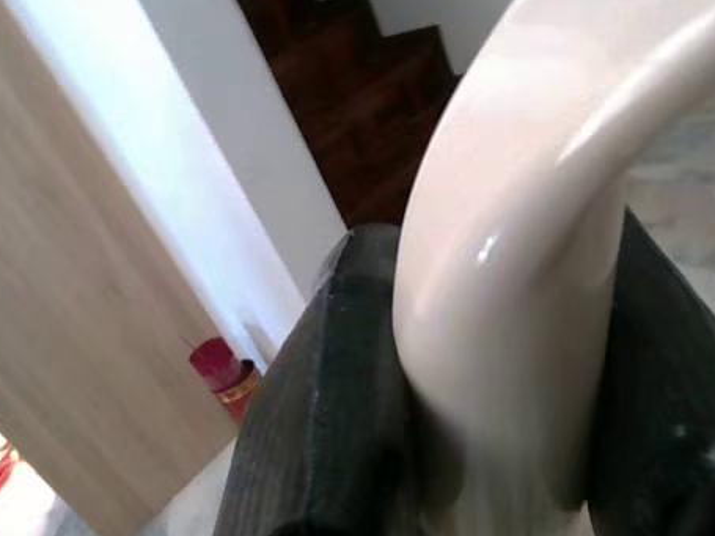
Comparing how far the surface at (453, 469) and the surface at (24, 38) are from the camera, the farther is the surface at (24, 38).
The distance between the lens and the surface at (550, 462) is 65 millimeters.
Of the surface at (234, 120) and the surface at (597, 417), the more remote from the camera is the surface at (234, 120).
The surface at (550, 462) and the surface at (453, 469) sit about 10 millimeters from each other.
